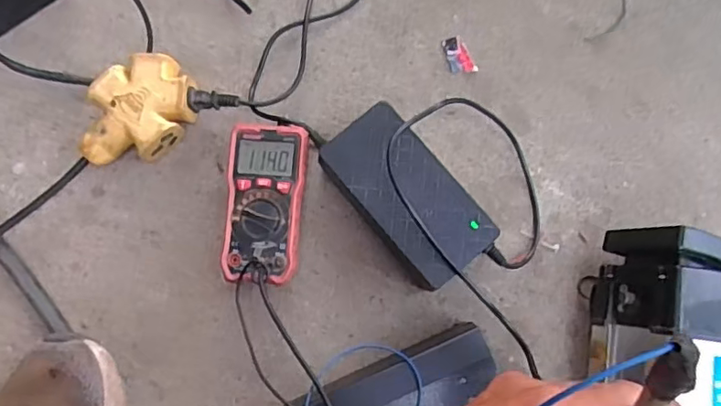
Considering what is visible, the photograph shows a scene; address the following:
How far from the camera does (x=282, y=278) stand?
1.592ft

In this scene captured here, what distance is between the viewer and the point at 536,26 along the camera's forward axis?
56.4 centimetres

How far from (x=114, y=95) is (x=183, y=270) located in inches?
6.65

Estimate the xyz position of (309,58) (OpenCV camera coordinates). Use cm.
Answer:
(-4.9, -13.9, 56.0)

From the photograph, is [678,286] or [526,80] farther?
[526,80]

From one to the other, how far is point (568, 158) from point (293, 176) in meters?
0.26

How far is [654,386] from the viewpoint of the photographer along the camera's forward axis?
0.21 meters

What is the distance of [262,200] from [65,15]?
0.951 feet

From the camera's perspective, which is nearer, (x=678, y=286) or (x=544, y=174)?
(x=678, y=286)

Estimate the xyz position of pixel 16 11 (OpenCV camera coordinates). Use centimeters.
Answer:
(-32.7, -18.2, 55.2)

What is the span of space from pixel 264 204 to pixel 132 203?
5.67 inches

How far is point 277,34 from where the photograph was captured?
0.56 m

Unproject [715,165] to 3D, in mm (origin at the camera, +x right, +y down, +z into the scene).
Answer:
(337, -36, 550)

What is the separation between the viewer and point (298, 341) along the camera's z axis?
521mm

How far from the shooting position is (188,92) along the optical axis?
1.720 feet

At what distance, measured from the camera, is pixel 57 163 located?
555 millimetres

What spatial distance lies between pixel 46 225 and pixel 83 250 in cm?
4.5

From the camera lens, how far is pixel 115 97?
0.52 meters

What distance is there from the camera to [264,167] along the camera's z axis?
0.50 metres

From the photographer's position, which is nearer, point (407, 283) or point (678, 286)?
point (678, 286)

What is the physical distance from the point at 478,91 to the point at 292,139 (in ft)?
0.61
